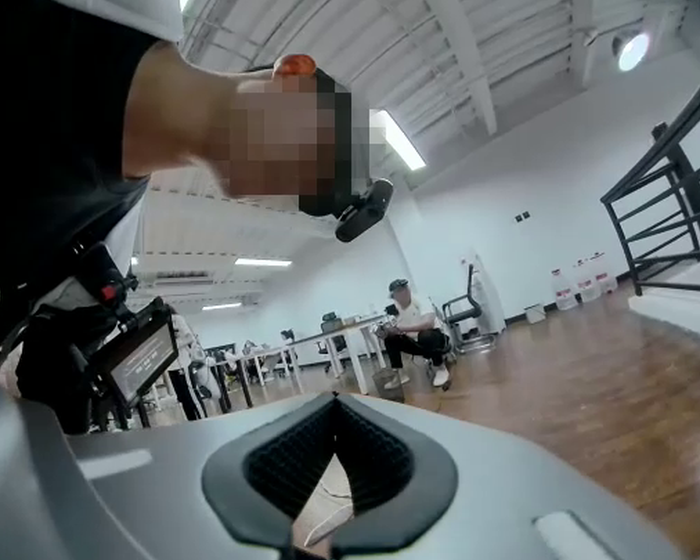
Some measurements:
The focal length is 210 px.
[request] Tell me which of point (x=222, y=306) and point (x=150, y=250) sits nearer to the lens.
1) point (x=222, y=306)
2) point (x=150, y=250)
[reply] 2
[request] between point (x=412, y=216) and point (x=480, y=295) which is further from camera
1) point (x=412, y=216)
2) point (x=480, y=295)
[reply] 1
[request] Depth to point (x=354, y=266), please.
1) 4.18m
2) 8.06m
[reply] 1
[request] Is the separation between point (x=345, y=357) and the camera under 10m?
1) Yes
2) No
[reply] 1
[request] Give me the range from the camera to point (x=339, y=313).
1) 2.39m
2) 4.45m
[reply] 2
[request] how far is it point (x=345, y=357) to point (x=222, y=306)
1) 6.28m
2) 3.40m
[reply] 2
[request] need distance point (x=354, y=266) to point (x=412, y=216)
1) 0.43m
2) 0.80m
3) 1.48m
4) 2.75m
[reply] 3
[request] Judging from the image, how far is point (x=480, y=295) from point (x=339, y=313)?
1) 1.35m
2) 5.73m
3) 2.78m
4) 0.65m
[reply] 3
